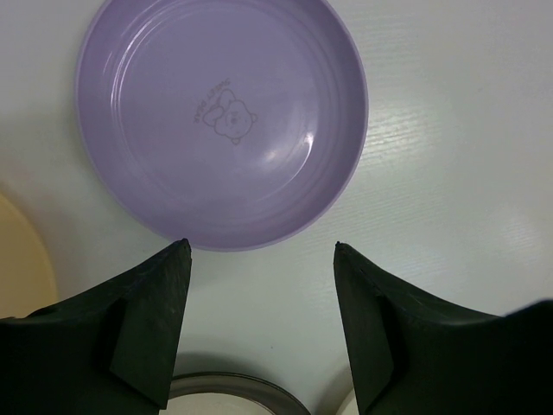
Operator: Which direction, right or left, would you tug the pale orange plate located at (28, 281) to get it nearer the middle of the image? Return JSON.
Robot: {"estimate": "right"}
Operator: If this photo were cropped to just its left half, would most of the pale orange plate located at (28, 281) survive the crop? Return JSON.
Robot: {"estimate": "yes"}
